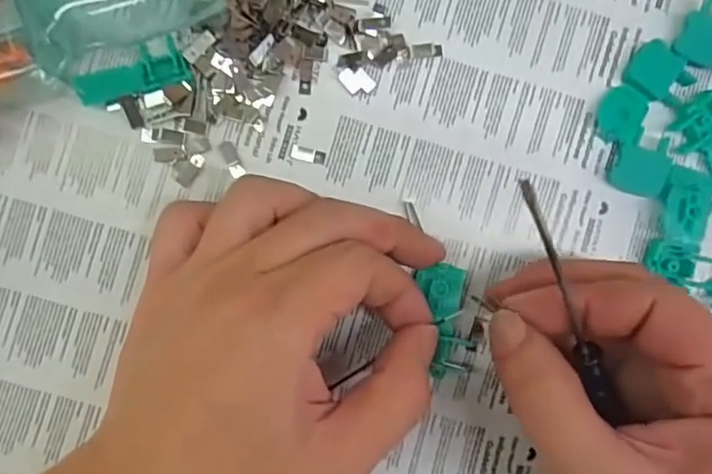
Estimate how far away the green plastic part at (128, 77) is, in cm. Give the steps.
Edges: (72, 88), (185, 58)
Actual size ≈ 4.5 cm
Size in pixels = √((185 − 72)² + (88 − 58)²) = 117 px
Focal length ≈ 580 px
Depth = focal length × actual size ÷ size in pixels = 580 × 4.5 ÷ 117 = 22.3 cm
